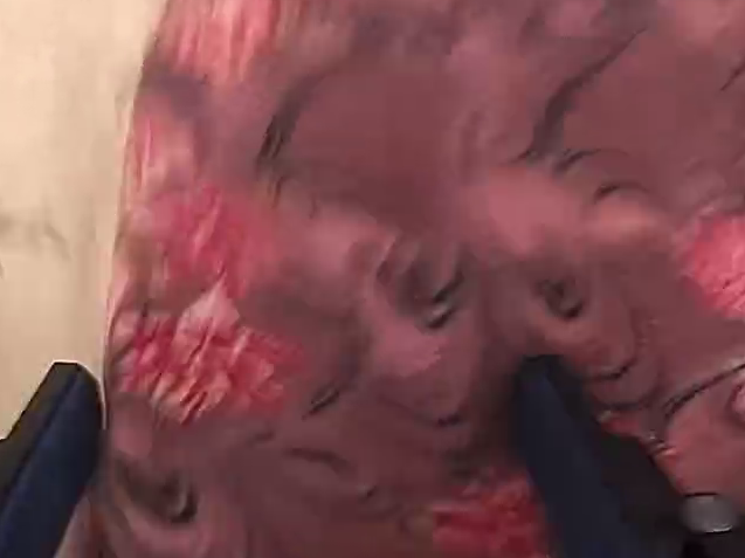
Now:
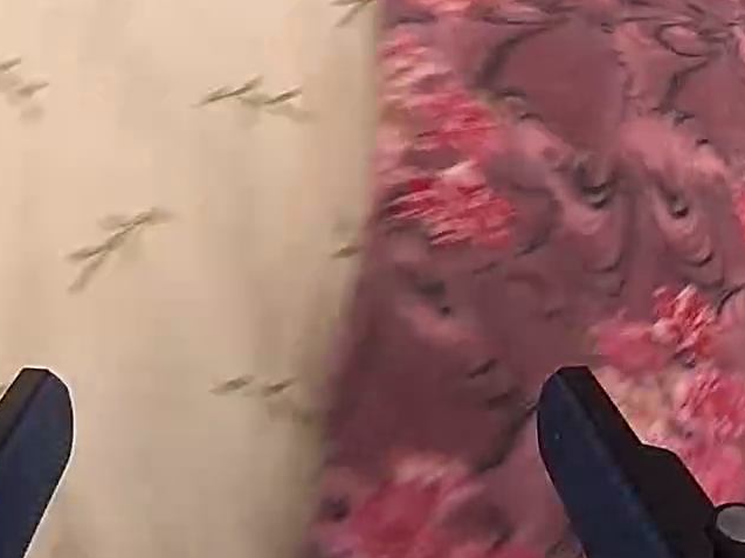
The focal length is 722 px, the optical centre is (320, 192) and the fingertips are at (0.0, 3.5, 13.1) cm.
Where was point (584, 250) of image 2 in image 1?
[412, 396]
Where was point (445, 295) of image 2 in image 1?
[180, 494]
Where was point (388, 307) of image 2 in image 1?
[111, 515]
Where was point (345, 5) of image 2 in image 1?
[121, 91]
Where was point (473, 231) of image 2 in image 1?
[225, 393]
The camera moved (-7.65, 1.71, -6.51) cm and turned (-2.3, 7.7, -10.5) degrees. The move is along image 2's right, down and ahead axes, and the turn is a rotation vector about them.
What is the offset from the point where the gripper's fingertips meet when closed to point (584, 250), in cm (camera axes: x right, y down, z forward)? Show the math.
Match in image 1: (412, 396)
Lens distortion: small
With the camera's turn undone = (412, 396) rotated by (2.3, -7.7, 10.5) degrees = (279, 369)
Shift in x = 279 - 584 = -305 px
Pixels from centre = 279 - 320 = -41 px
Depth = (focal length * move right - pixels from centre * move ahead) / shift = (722 * (-7.65) - (-41) * (-6.51)) / (-305) = (-5523.3 - 266.91) / (-305) = -5790.21 / (-305) = 19.0 cm
Right of the camera ≈ 7.3 cm
Down from the camera ≈ 1.6 cm
From the fingertips = (right, down, depth) - fingertips = (7.3, 1.6, 19.0) - (0.0, 3.5, 13.1) = (7.3, -1.9, 5.9) cm
Would closing now pinch that exact spot? no
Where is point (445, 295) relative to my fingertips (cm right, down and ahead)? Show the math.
Match in image 1: (180, 494)
Lens distortion: noticeable, but triangulation still works here
With the camera's turn undone = (180, 494) rotated by (2.3, -7.7, 10.5) degrees = (27, 432)
Shift in x = 27 - 445 = -418 px
Pixels from centre = 27 - 320 = -293 px
Depth = (focal length * move right - pixels from centre * move ahead) / shift = (722 * (-7.65) - (-293) * (-6.51)) / (-418) = (-5523.3 - 1907.43) / (-418) = -7430.73 / (-418) = 17.8 cm
Right of the camera = (x - centre x) * depth / focal length = (445 - 320) * 17.8 / 722 = 3.1 cm
Down from the camera = (y - centre y) * depth / focal length = (295 - 192) * 17.8 / 722 = 2.5 cm
From the fingertips = (right, down, depth) - fingertips = (3.1, 2.5, 17.8) - (0.0, 3.5, 13.1) = (3.1, -1.0, 4.7) cm
Would closing now pinch that exact spot? no
